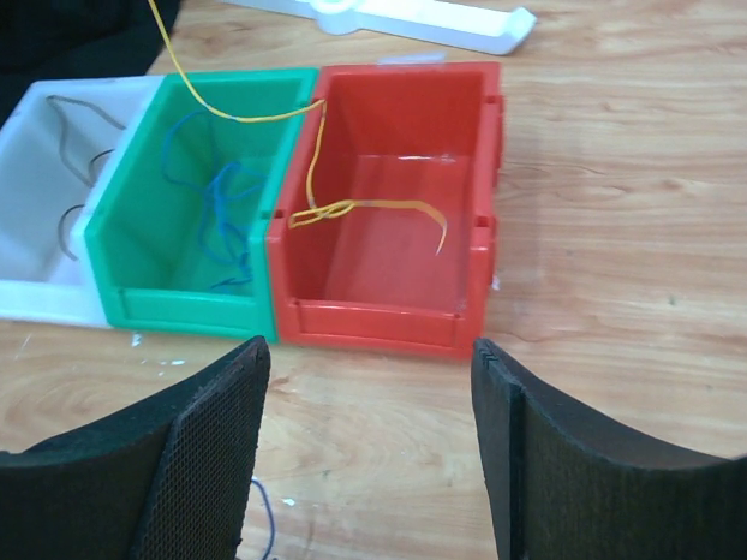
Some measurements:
By how much, and which way, is the green bin at column 174, row 233 off to the side of the gripper in centimetres? -> left: 15.5
What's the approach distance from the fingertips to the green bin at column 174, row 233 in centimetres? Digits only. -> 19.3
